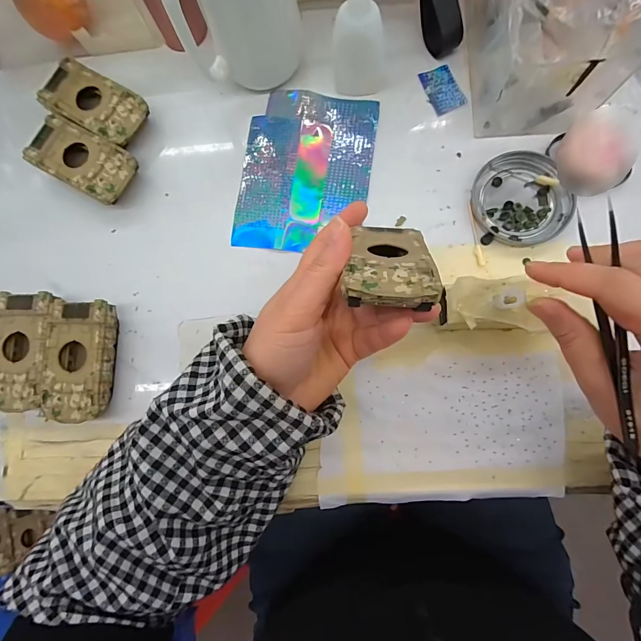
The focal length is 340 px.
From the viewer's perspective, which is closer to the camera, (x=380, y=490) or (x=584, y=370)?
(x=584, y=370)

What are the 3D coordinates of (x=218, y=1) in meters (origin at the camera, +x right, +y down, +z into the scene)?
(-0.075, -0.234, 0.259)

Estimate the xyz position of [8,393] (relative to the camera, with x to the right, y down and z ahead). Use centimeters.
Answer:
(-25.5, 6.0, 28.1)

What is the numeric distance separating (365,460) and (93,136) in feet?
1.189

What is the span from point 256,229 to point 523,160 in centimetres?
23.3

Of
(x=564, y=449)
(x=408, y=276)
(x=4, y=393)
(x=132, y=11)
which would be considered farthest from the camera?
(x=132, y=11)

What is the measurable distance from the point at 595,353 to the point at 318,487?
0.205m

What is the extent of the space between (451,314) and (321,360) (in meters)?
0.104

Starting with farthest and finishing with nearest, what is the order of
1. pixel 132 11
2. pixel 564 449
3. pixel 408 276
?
pixel 132 11 → pixel 564 449 → pixel 408 276

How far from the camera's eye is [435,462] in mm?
263

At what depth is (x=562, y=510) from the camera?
0.439m

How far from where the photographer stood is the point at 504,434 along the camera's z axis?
0.261m

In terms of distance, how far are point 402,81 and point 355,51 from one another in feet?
0.182

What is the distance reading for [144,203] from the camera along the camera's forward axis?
1.053 feet

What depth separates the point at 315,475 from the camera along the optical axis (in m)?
0.267

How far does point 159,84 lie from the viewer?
34.1cm

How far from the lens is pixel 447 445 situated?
0.866 ft

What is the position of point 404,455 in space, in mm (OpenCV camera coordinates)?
(66, 106, 266)

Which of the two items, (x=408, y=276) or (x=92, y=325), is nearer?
(x=408, y=276)

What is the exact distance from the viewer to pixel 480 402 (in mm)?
267

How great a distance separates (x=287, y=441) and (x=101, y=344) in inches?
7.48

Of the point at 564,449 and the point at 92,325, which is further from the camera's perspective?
the point at 92,325

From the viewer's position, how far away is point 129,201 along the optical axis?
12.59 inches
